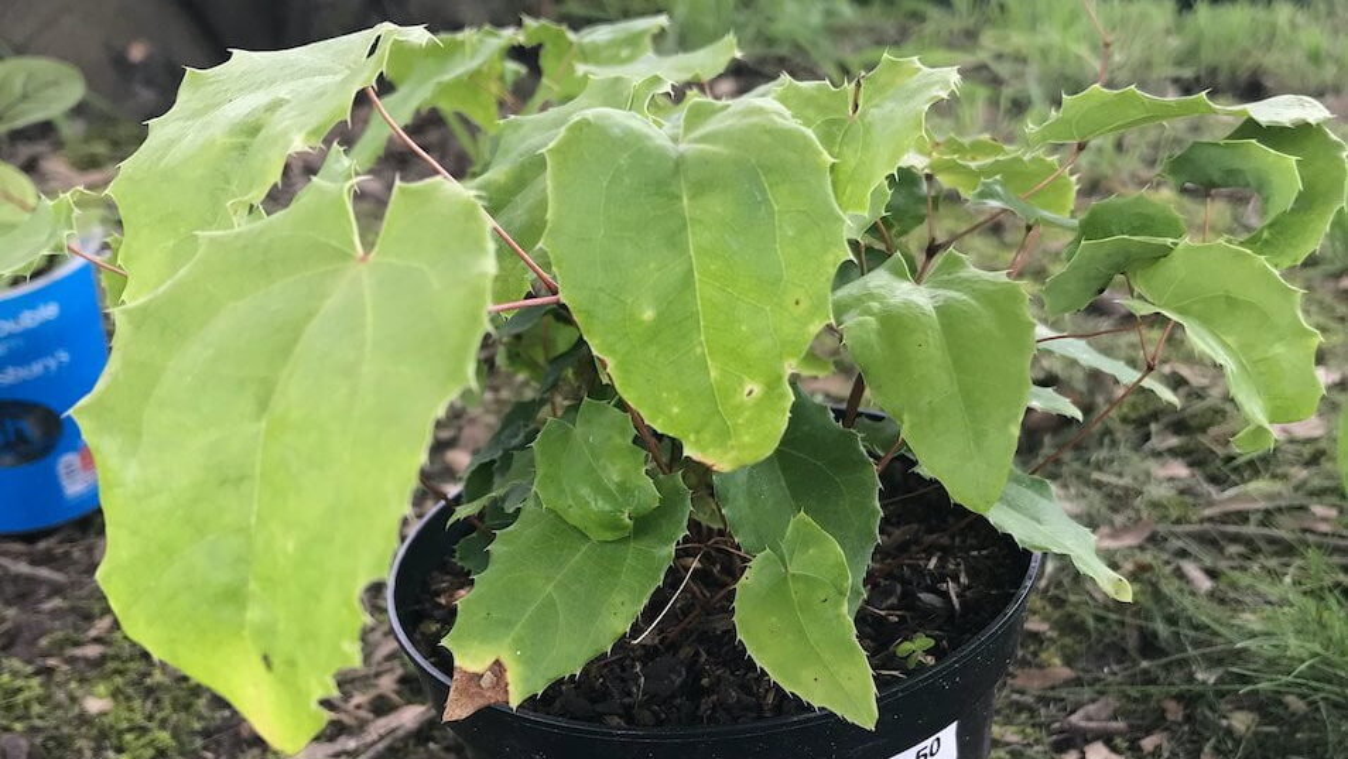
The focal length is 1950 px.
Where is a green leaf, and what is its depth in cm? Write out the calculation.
Pixel: (279, 438)
Opposite edges: (190, 672), (397, 188)
Span in the image = √((397 − 190)² + (672 − 188)²) = 526 px
True span ≈ 11.0 cm
Depth = focal length × true span / span in the image = 1950 × 11.0 / 526 = 40.8 cm
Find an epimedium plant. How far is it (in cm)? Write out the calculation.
Pixel: (630, 344)
Opposite edges: (77, 413), (1313, 245)
Span in the image = √((1313 − 77)² + (413 − 245)²) = 1247 px
True span ≈ 30.0 cm
Depth = focal length × true span / span in the image = 1950 × 30.0 / 1247 = 46.9 cm
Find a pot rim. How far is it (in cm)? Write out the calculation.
Pixel: (712, 728)
Opposite edges: (407, 655), (1001, 632)
Span in the image = √((1001 − 407)² + (655 − 632)²) = 594 px
True span ≈ 15.4 cm
Depth = focal length × true span / span in the image = 1950 × 15.4 / 594 = 50.6 cm
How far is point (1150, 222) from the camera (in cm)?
52.1
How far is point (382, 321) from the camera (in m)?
0.403
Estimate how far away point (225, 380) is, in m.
0.415
